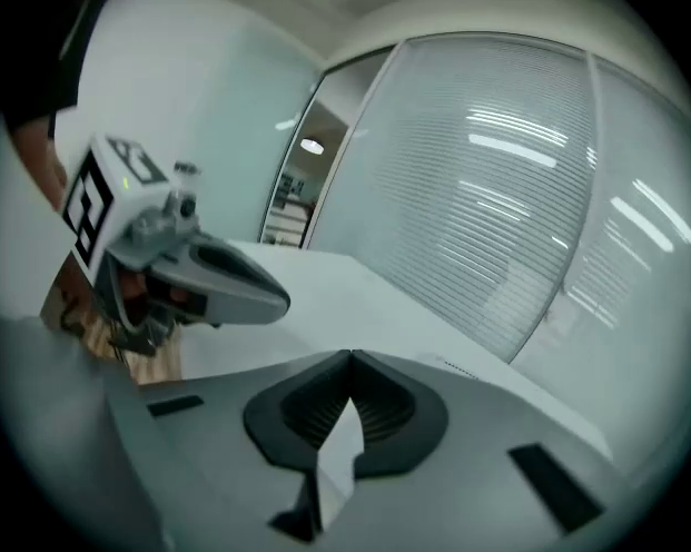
distance camera to pixel <306, 136>: 143 centimetres
Euclidean distance pixel <336, 186> to pixel <425, 173>: 47 centimetres
closest to lens, pixel <336, 186> or pixel <407, 210>: pixel <407, 210>
farther from camera (pixel <425, 173> vs pixel <472, 234>): pixel <425, 173>
pixel <460, 141> depth: 43 centimetres
pixel <487, 233> distance to camera: 42 centimetres
